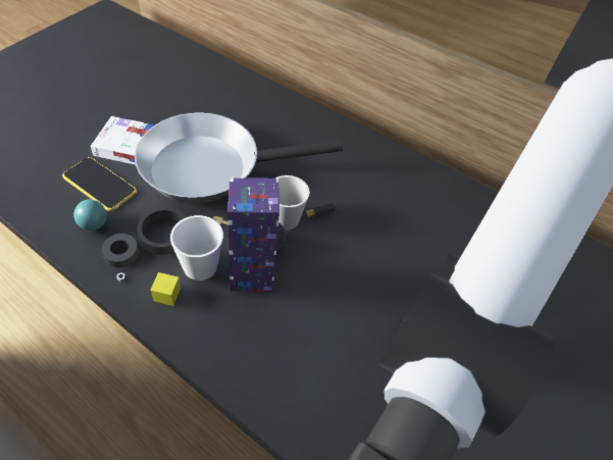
distance from the spot at pixel column 195, row 154 to the cube @ column 165, row 289: 0.347 m
the cube @ column 165, row 289 observed depth: 0.794 m
the spot at pixel column 242, row 93/the cup @ column 291, row 197 farther from lens: the spot at pixel column 242, row 93
